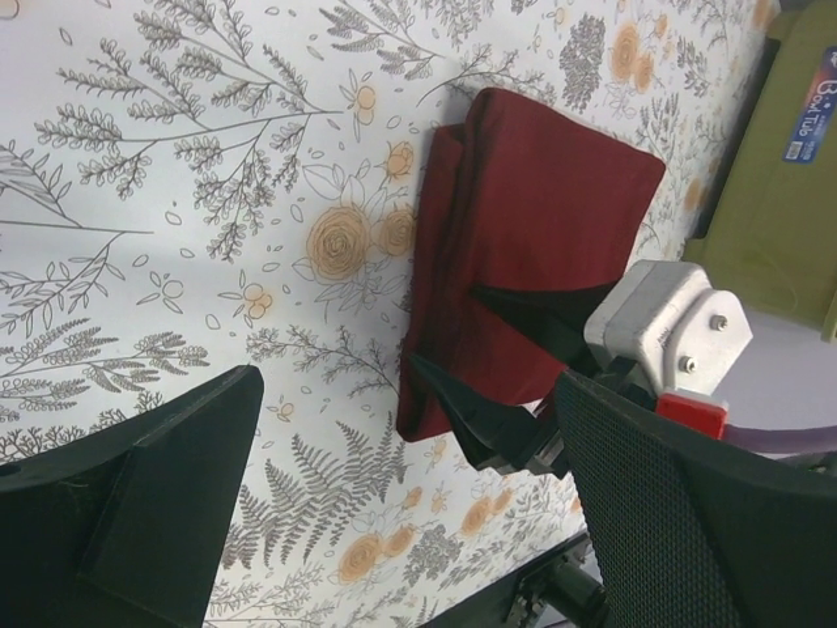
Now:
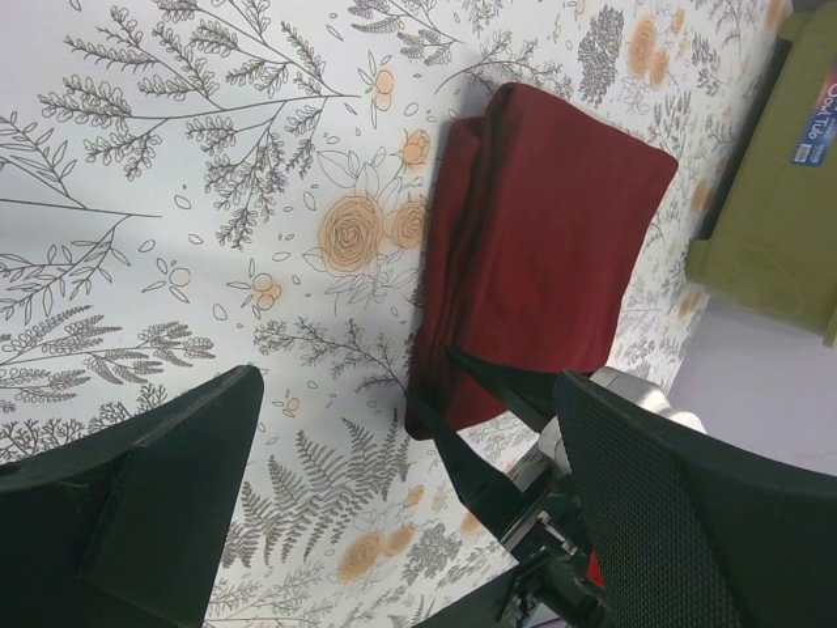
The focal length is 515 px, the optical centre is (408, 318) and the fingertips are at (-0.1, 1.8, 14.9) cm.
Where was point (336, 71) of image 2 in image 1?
[318, 89]
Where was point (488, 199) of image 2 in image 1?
[472, 205]
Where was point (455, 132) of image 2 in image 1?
[438, 141]
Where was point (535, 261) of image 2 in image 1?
[523, 264]
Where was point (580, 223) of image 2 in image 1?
[567, 226]
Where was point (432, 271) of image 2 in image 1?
[420, 277]
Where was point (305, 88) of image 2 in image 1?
[288, 106]
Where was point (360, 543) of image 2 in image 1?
[359, 545]
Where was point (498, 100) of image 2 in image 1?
[477, 105]
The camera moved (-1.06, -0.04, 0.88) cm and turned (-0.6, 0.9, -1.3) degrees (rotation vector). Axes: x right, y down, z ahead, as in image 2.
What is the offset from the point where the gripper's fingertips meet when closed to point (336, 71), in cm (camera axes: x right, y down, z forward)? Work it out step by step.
In image 1: (318, 89)
Lens distortion: small
Without the rotation = (318, 89) rotated by (0.6, -0.9, 1.3) degrees = (315, 80)
Disparity in x = 315 - 336 = -21 px
Pixels from centre = 315 - 408 = -93 px
Depth = (focal length × move right - pixels from centre × move ahead) / disparity = (515 × (-1.06) - (-93) × 0.88) / (-21) = (-545.9 - (-81.84)) / (-21) = -464.06 / (-21) = 22.1 cm
Right of the camera = (x - centre x) × depth / focal length = (336 - 408) × 22.1 / 515 = -3.1 cm
Down from the camera = (y - centre y) × depth / focal length = (71 - 318) × 22.1 / 515 = -10.6 cm
From the fingertips = (right, down, depth) - fingertips = (-3.1, -10.6, 22.1) - (-0.1, 1.8, 14.9) = (-3.0, -12.4, 7.2) cm
If I closed now, would that point be between the fingertips? no
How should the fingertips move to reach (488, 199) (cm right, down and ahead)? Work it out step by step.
In image 1: (472, 205)
Lens distortion: small
Without the rotation = (472, 205) rotated by (0.6, -0.9, 1.3) degrees = (467, 201)
Disparity in x = 467 - 488 = -21 px
Pixels from centre = 467 - 408 = 59 px
Depth = (focal length × move right - pixels from centre × move ahead) / disparity = (515 × (-1.06) - 59 × 0.88) / (-21) = (-545.9 - 51.92) / (-21) = -597.82 / (-21) = 28.5 cm
Right of the camera = (x - centre x) × depth / focal length = (488 - 408) × 28.5 / 515 = 4.4 cm
Down from the camera = (y - centre y) × depth / focal length = (199 - 318) × 28.5 / 515 = -6.6 cm
From the fingertips = (right, down, depth) - fingertips = (4.4, -6.6, 28.5) - (-0.1, 1.8, 14.9) = (4.5, -8.4, 13.6) cm
If I closed now, would that point be between the fingertips? no
